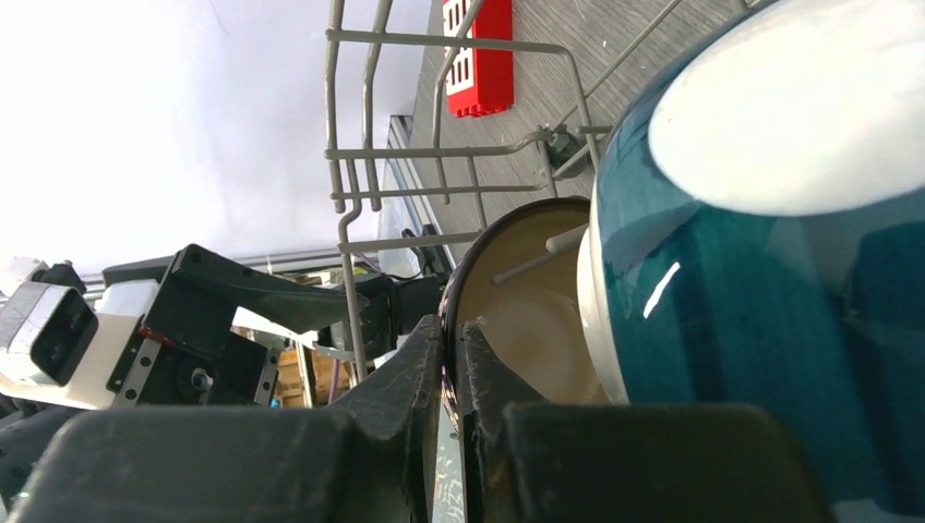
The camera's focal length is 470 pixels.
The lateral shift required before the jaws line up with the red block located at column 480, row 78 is 2 centimeters to the right.
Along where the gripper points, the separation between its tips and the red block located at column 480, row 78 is 26 centimeters.
